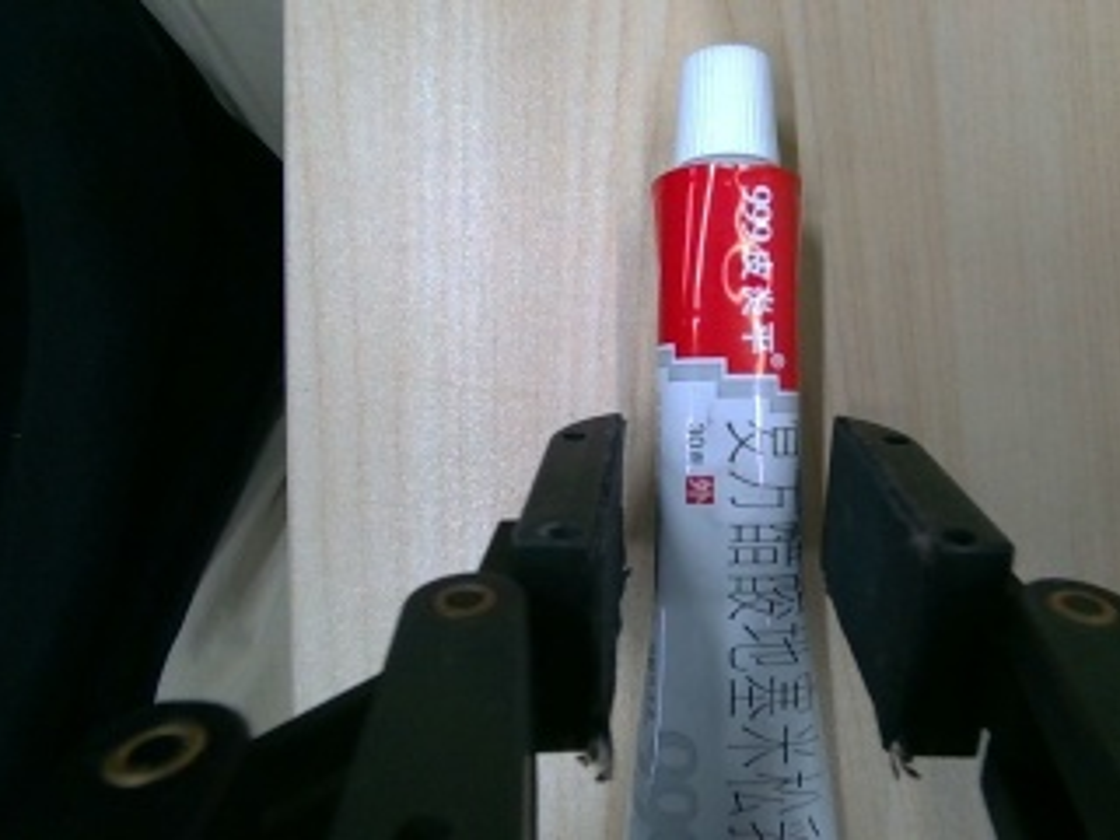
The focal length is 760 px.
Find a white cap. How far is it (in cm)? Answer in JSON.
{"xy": [726, 120], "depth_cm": 10.6}
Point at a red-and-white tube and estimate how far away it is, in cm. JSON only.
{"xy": [729, 757], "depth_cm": 10.1}
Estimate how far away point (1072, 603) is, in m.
0.07
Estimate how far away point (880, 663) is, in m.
0.08
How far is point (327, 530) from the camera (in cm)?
12.2
